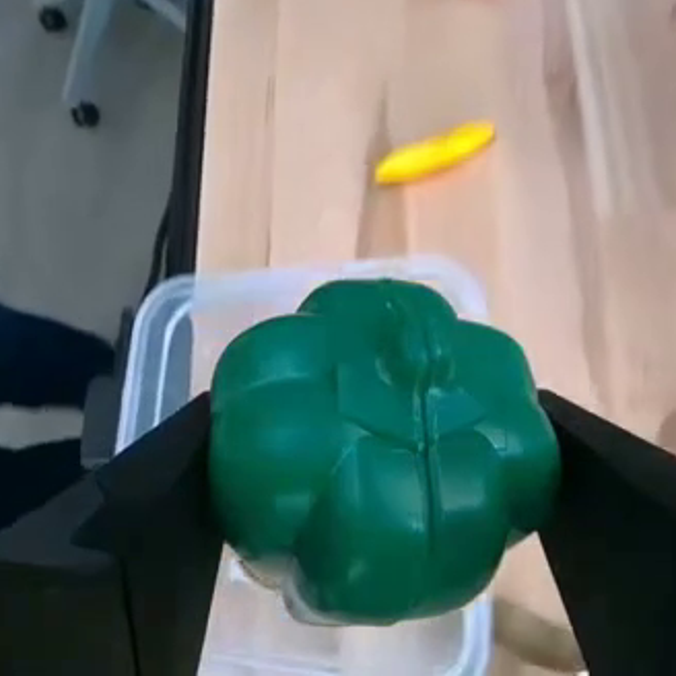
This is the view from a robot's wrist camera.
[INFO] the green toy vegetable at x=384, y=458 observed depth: 0.076m
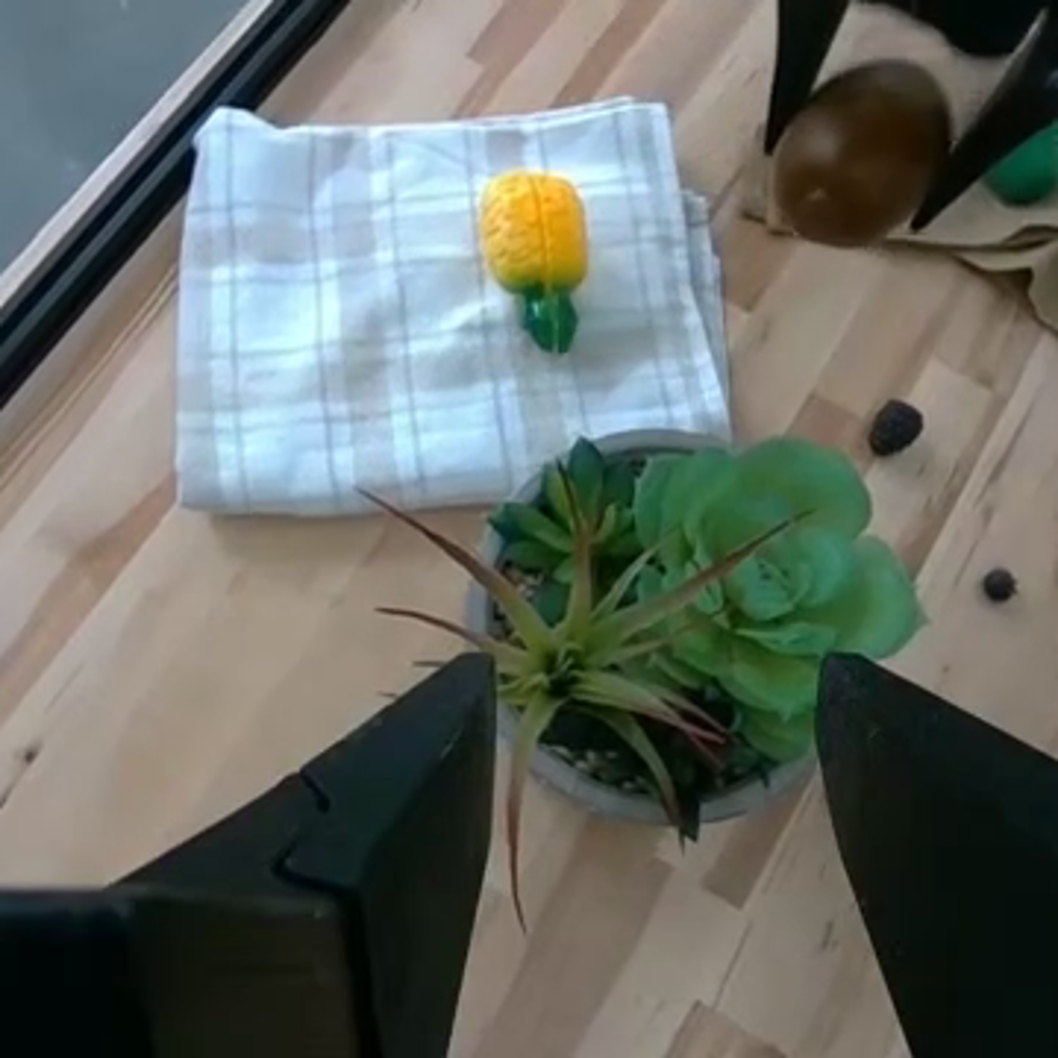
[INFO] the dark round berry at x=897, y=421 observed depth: 0.450m
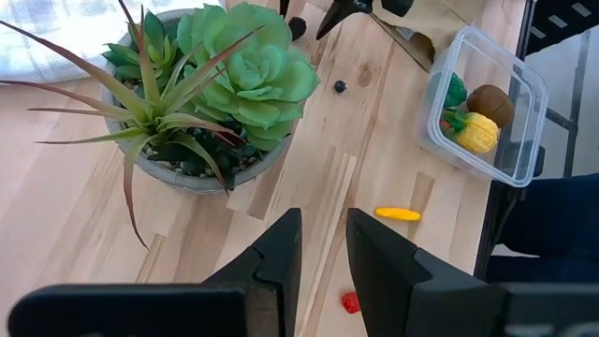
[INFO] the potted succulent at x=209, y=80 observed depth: 0.148m
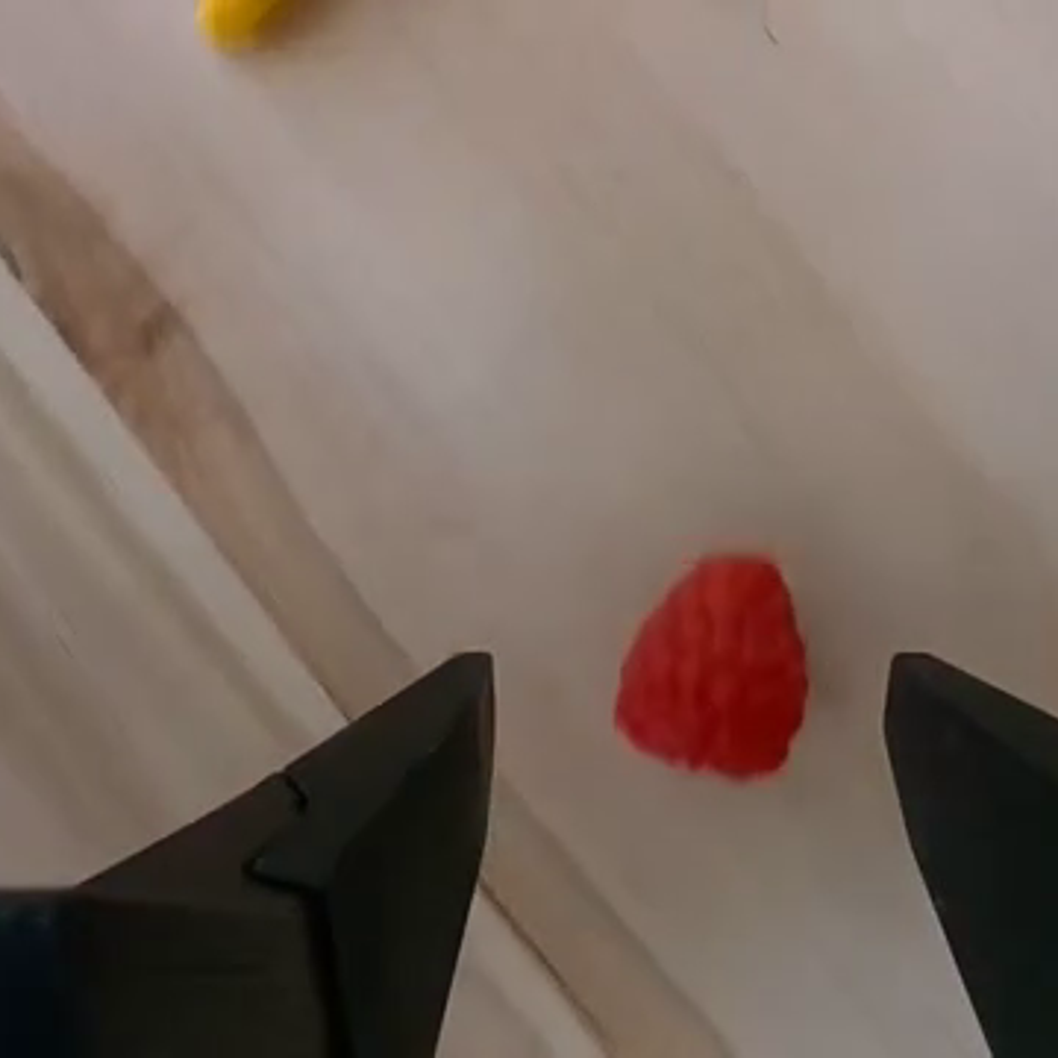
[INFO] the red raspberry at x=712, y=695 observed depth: 0.117m
